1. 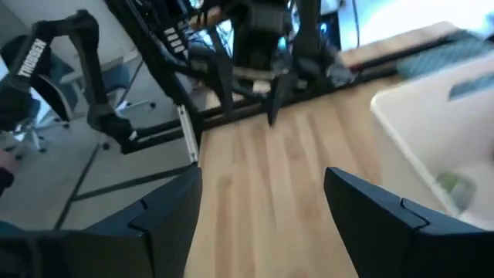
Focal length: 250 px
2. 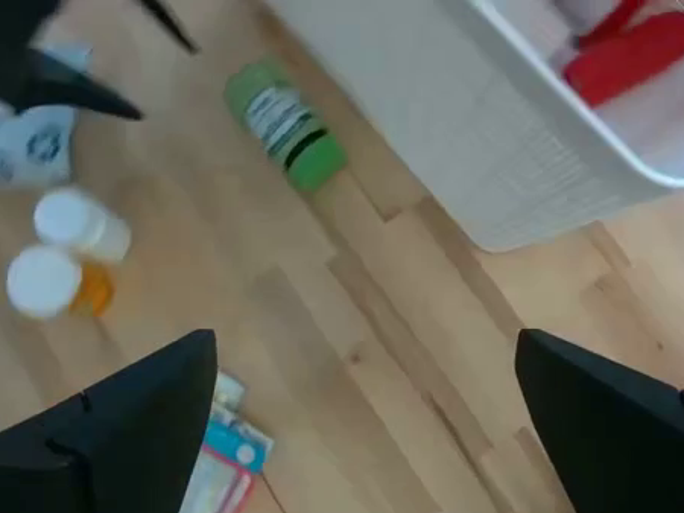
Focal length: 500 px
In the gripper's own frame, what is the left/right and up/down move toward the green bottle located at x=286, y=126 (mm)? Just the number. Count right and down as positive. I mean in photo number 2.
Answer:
(-45, -31)
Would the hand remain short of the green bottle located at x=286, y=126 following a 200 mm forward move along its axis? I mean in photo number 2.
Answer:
Yes
